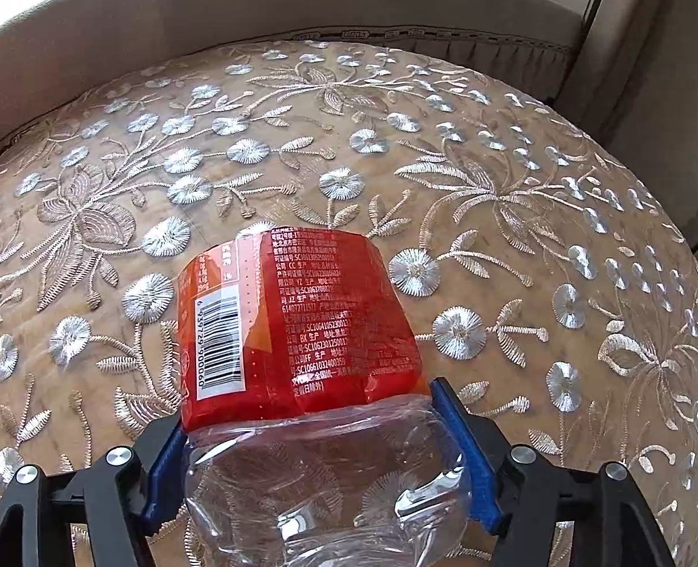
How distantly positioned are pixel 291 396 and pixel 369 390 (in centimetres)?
2.2

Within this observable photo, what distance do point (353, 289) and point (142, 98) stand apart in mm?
268

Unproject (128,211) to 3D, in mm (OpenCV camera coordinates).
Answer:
(-123, -42, 167)

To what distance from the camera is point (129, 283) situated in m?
0.144

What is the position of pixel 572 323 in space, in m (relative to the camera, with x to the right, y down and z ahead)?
(0.124, 0.021, 0.165)

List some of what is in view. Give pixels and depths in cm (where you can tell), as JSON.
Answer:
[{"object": "table", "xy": [207, 152], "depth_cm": 19.8}, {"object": "beige window seat", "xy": [150, 9]}, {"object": "orange-red label", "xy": [294, 335], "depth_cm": 9.6}]

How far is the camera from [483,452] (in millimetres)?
79

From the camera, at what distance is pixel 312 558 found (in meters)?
0.070

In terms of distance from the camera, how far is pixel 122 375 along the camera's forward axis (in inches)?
4.78

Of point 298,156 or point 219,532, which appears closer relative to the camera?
point 219,532

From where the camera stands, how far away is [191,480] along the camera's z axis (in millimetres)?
75

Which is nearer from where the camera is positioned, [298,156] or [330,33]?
[298,156]

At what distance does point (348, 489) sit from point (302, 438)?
0.79 inches

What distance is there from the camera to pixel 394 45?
0.426 meters

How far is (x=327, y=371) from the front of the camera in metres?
0.093

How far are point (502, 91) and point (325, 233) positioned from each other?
1.051 ft

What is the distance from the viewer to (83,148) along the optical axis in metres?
0.195

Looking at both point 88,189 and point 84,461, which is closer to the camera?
point 84,461
